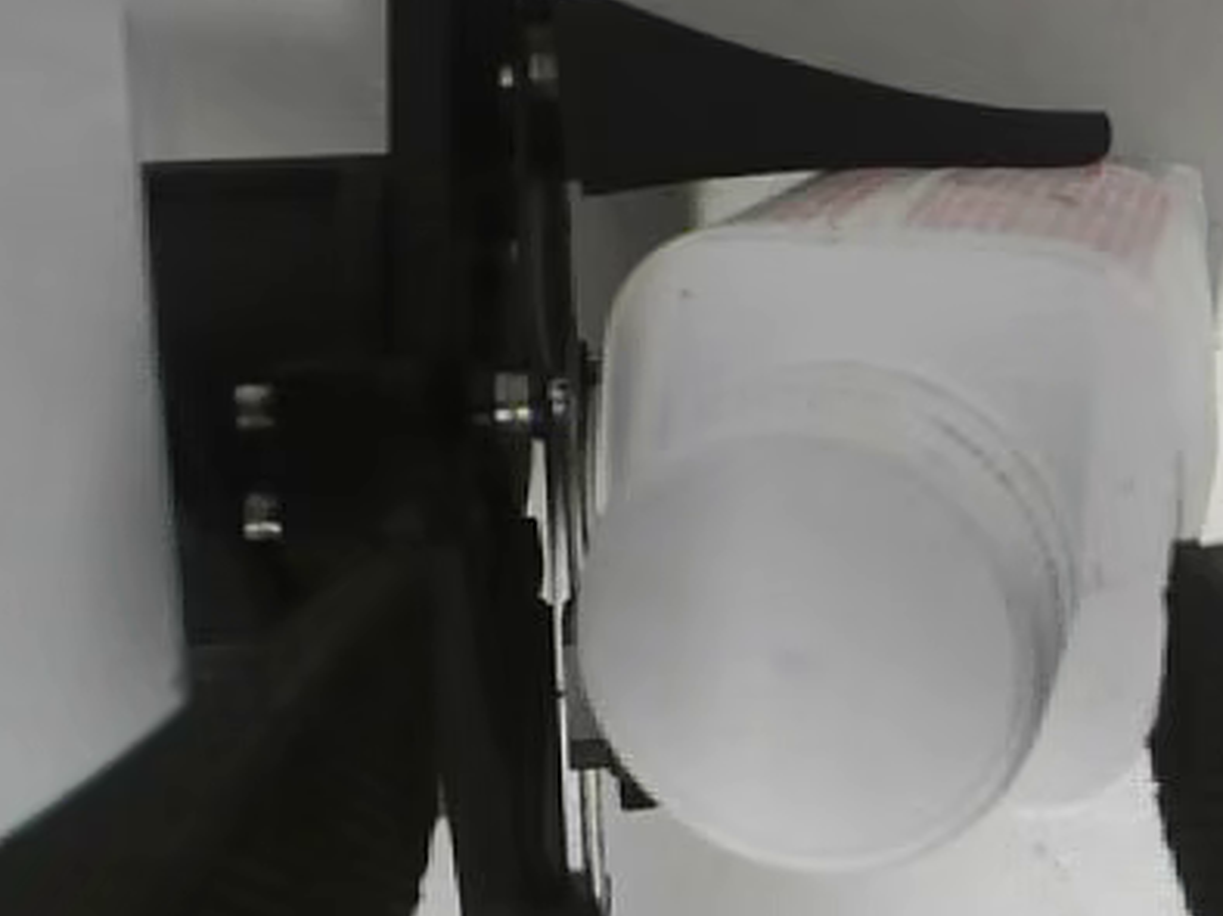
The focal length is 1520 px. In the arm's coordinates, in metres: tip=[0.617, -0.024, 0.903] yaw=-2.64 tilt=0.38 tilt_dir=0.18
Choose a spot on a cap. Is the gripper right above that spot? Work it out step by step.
Cap: at (811, 650)
Spot straight below the gripper: (800, 662)
Error right in the image ≈ 0.004 m
Error up in the image ≈ 0.006 m
Image right, in the arm's axes = (cos(yaw), sin(yaw)) = (cos(-2.64), sin(-2.64)) = (-0.877, -0.481)
Image up, in the arm's axes = (-sin(yaw), cos(yaw)) = (0.481, -0.877)
Move = error right · image right + error up · image up = 0.004 · (-0.877, -0.481) + 0.006 · (0.481, -0.877) = (-0.001, -0.007) m
Target = tip + move = (0.617, -0.024) + (-0.001, -0.007) = (0.616, -0.031) m
Length of the move = √((-0.001)² + (-0.007)²) = 0.007 m
Lined up (within 0.02 m)? 0.007 < 0.02, so yes
